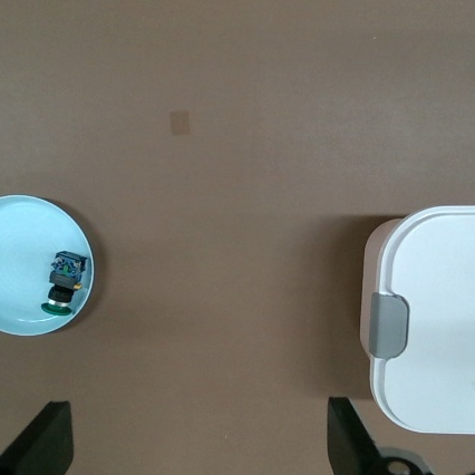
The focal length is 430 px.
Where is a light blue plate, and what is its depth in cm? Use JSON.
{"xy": [7, 244], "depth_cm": 56.8}
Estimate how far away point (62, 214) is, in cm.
55.5
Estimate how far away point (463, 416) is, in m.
0.442
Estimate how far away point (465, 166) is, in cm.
55.7
